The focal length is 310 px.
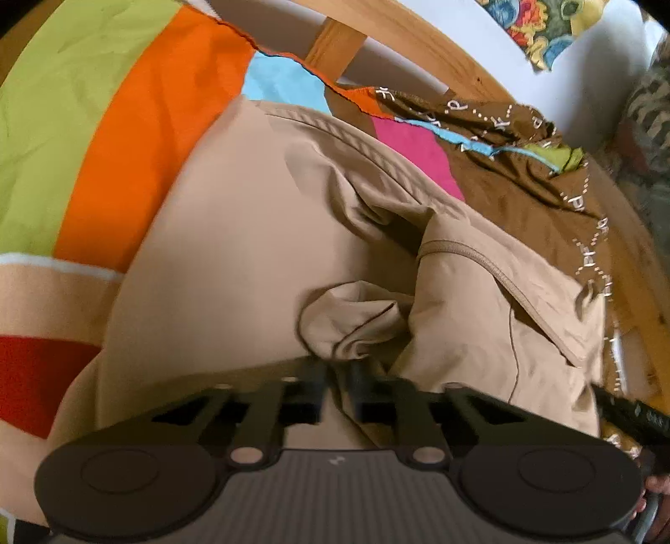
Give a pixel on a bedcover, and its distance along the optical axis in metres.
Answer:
(104, 125), 0.119 metres

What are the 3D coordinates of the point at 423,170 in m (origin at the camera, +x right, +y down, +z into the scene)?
(0.084, -0.120, 0.288)

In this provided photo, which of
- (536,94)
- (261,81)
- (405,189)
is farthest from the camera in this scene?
(536,94)

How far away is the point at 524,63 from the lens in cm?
33.9

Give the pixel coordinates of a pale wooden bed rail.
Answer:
(418, 37)

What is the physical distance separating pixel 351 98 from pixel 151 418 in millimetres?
334

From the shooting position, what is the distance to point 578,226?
34.8 centimetres

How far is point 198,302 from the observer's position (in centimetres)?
11.4

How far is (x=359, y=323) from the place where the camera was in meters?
0.149

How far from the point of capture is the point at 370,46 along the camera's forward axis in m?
0.267

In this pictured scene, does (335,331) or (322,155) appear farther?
(322,155)

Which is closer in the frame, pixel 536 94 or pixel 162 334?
pixel 162 334

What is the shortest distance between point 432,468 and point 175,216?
0.405 feet

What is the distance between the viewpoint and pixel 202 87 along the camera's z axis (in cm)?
17.0

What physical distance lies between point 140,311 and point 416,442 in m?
0.100

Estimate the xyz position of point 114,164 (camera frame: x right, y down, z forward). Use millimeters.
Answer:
(-124, -69, 128)

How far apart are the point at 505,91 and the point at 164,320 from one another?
474mm

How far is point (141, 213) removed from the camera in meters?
0.140

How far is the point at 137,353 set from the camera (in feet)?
0.297
